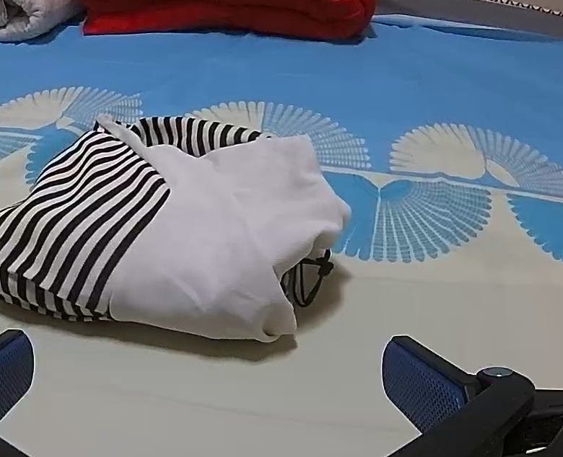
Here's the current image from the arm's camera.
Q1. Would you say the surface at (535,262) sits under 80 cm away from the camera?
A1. yes

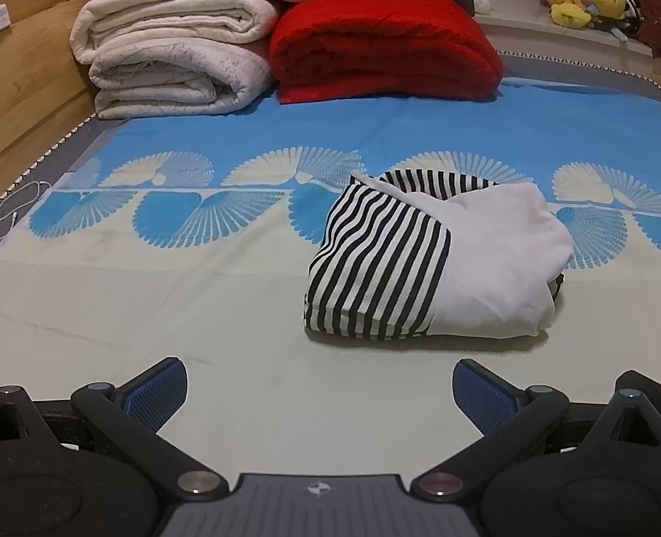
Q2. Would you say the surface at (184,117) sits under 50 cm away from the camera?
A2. no

